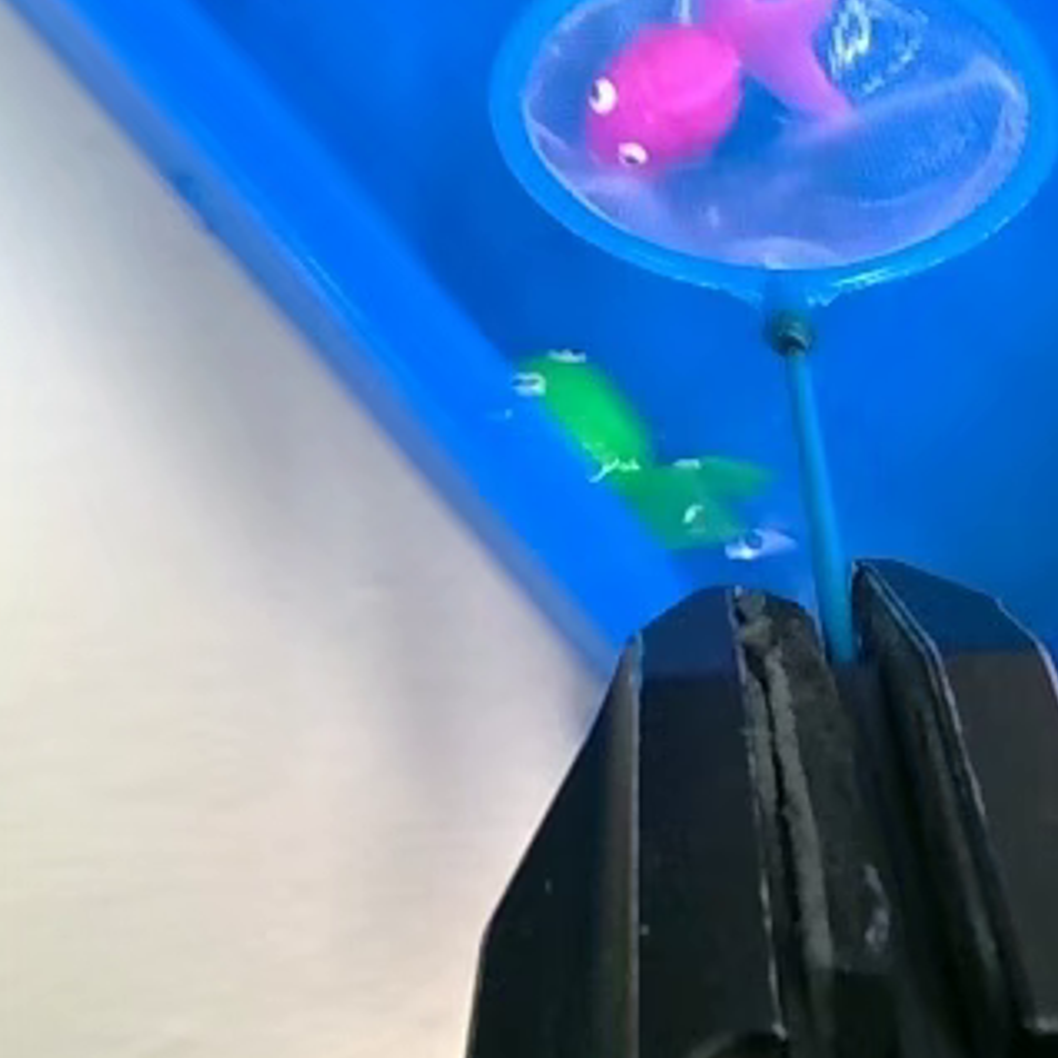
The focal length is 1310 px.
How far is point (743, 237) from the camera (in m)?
0.167
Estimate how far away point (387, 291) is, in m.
0.163
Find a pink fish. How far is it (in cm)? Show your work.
Position in the image: (700, 61)
Edge pixels: (662, 23), (843, 100)
Apparent span = sqrt((843 - 662)^2 + (100 - 23)^2) = 197 px
Real span ≈ 2.8 cm
Depth = focal length * real span / apparent span = 1310 * 2.8 / 197 = 18.6 cm
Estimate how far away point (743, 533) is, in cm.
20.3
